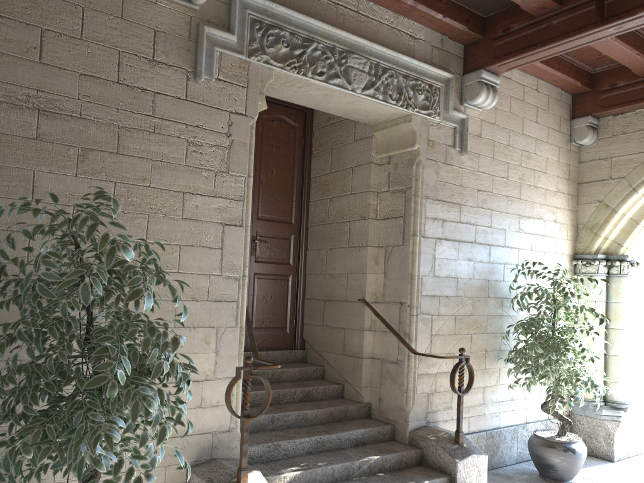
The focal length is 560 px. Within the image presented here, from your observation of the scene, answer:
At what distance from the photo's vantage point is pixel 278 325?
455 cm

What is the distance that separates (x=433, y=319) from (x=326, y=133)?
1767mm

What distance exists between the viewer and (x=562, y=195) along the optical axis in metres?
4.89

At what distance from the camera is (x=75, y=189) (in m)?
2.51

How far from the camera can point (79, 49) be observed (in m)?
2.52

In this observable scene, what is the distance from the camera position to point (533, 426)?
459 cm

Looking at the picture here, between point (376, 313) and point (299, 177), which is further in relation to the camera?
point (299, 177)

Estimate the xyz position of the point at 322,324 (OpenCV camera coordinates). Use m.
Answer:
(0.01, 0.46, 4.44)

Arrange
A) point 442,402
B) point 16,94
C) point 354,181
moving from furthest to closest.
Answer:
point 354,181 → point 442,402 → point 16,94

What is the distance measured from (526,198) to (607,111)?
1.08m

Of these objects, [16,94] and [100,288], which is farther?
[16,94]

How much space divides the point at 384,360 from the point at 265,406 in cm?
146

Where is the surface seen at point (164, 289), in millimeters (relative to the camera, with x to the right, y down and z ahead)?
(-777, 109, 2747)

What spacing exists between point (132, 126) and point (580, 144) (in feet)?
13.2

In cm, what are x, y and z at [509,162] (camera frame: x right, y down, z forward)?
(149, -83, 443)

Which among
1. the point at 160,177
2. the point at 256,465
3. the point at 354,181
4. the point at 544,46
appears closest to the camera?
the point at 160,177

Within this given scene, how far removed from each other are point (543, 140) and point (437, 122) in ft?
4.31

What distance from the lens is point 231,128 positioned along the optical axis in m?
2.97

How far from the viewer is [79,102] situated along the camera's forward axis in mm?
2515

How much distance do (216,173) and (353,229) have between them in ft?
5.00

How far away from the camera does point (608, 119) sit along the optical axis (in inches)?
191

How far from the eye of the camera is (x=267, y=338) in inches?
176

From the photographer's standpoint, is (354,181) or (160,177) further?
(354,181)
